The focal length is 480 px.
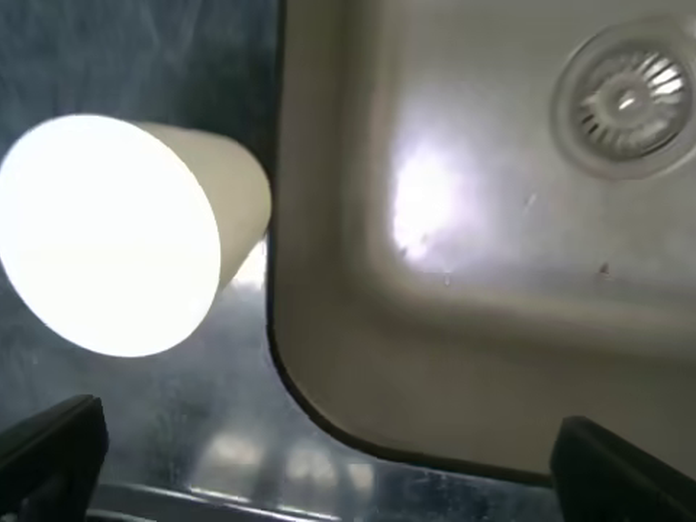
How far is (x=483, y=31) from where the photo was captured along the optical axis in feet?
0.61

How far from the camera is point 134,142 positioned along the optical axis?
0.14 metres

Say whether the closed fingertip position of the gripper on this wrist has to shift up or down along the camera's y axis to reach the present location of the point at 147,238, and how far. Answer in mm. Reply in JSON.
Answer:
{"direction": "up", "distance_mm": 37}

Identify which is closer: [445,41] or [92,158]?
[92,158]

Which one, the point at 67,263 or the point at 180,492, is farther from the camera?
the point at 180,492

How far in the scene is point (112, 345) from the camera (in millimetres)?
162

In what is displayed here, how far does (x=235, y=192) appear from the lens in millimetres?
164

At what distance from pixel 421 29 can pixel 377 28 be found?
0.02m

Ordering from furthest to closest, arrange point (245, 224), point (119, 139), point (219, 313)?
point (219, 313) → point (245, 224) → point (119, 139)

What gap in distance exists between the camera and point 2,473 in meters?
0.07

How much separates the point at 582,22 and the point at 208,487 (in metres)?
0.31

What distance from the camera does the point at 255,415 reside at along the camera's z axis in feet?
0.86

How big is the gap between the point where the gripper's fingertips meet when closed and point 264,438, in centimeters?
19.0

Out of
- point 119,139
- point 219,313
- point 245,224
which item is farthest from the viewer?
point 219,313

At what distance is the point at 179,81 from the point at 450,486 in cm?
24.7

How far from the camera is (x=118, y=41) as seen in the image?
203 mm

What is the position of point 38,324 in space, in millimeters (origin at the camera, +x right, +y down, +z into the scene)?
(-178, 36, 264)

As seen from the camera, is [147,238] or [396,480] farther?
[396,480]

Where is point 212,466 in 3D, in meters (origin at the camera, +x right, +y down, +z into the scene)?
(-0.082, 0.124, 0.281)

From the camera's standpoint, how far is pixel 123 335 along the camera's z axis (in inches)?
6.27

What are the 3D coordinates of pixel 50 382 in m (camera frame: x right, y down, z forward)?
(-0.181, 0.073, 0.278)

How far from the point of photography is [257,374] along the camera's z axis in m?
0.25

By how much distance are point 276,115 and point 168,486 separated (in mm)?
239

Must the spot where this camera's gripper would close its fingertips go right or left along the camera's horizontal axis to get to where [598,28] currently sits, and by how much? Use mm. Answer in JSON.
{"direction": "right", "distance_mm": 97}

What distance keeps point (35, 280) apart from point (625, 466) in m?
0.17

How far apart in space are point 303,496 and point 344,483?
2.8cm

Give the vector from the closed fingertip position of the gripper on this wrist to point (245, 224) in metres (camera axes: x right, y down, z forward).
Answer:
(-0.034, -0.043, 0.073)
